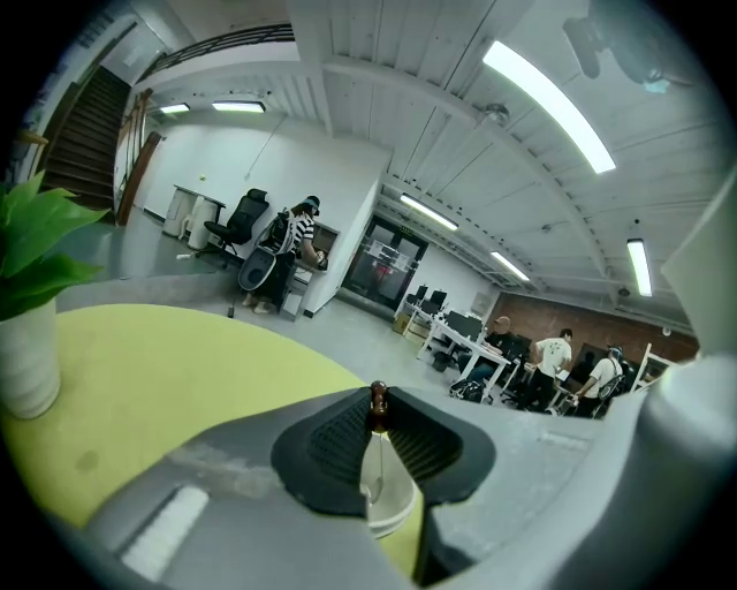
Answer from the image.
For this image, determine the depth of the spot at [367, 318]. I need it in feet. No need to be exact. Around 12 feet.
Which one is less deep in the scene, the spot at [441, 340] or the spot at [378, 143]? The spot at [378, 143].
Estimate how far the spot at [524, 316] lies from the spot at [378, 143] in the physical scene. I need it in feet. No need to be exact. Around 16 feet.
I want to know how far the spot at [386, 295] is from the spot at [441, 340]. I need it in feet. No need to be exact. Around 6 feet.
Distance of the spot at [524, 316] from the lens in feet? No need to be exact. Around 11 feet.
